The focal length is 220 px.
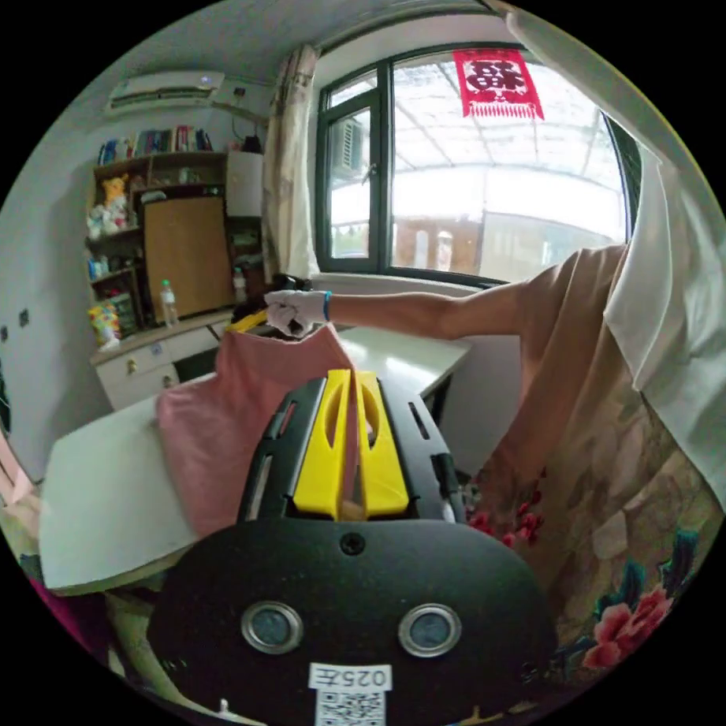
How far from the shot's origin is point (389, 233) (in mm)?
1113

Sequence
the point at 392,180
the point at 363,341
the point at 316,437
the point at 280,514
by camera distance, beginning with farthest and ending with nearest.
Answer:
1. the point at 392,180
2. the point at 363,341
3. the point at 316,437
4. the point at 280,514

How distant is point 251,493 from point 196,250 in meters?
1.46

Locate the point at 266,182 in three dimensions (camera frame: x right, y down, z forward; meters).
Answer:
(-0.556, -1.054, 0.958)

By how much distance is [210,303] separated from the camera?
1.08 meters

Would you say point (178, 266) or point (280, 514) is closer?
point (280, 514)

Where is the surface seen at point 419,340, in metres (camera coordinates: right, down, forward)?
(0.191, -0.075, 0.728)

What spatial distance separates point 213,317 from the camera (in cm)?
99.7

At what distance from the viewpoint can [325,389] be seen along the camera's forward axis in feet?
0.35

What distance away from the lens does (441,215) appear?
3.112 ft

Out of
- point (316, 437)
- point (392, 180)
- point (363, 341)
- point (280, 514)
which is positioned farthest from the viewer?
point (392, 180)

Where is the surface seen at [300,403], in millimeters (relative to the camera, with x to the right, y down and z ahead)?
(-28, 18, 95)

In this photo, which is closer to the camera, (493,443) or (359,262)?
(493,443)

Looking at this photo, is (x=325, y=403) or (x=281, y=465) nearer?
(x=281, y=465)

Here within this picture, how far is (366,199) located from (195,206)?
1.04 m

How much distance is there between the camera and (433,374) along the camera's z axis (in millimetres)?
525

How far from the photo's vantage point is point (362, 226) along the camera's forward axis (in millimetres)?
1209

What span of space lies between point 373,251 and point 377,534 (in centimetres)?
134.2

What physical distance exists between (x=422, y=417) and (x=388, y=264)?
1.24 meters

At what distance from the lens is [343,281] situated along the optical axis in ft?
3.37

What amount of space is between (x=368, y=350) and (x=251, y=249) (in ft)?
3.72

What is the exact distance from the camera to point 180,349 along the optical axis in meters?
0.90

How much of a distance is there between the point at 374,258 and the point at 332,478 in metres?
1.31
